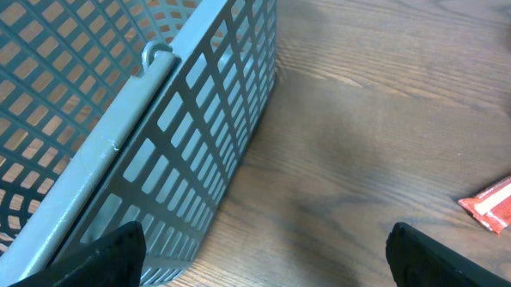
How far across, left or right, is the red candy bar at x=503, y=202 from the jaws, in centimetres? Measured sideways from the fingers, the position of the red candy bar at x=503, y=202 is 29.9 centimetres right.
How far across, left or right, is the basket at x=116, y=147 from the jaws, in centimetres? Measured sideways from the fingers, the position of the basket at x=116, y=147 is 6.2 centimetres left.
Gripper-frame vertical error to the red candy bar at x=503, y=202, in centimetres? The TCP, moving up or down in the gripper's own frame to center on the red candy bar at x=503, y=202, needs to go 15.1 centimetres down.
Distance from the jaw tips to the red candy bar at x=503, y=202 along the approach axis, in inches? Along where the gripper points, the separation between its tips and the red candy bar at x=503, y=202 is 8.1 inches.
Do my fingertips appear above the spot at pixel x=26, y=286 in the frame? Yes.
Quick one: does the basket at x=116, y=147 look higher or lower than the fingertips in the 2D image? In the 2D image, the basket at x=116, y=147 appears higher than the fingertips.
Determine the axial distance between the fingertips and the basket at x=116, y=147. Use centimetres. The basket at x=116, y=147 lies ahead of the gripper tips, along the gripper axis, by 3.3 centimetres.
